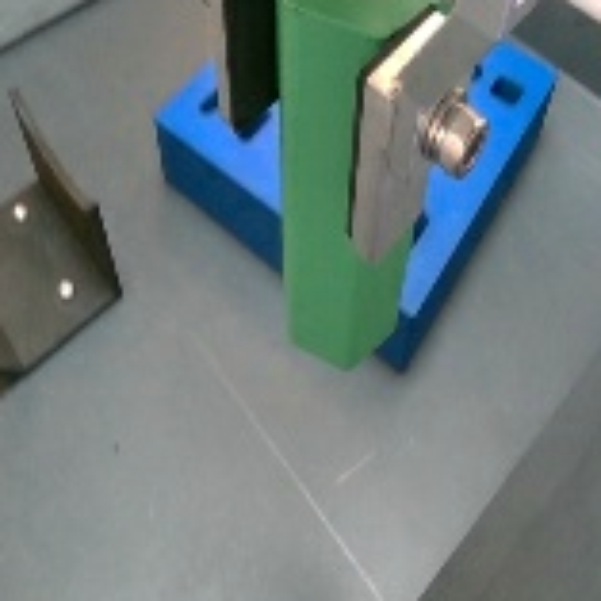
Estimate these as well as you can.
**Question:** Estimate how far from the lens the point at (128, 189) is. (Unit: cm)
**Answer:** approximately 48.3 cm

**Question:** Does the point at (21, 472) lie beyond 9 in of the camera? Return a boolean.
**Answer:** true

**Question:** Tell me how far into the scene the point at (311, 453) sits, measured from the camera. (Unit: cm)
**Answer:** approximately 38.1 cm

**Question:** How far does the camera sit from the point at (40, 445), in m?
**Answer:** approximately 0.380 m

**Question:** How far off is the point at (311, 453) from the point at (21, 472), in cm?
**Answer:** approximately 18.3 cm

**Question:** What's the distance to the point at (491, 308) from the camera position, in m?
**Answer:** approximately 0.432 m

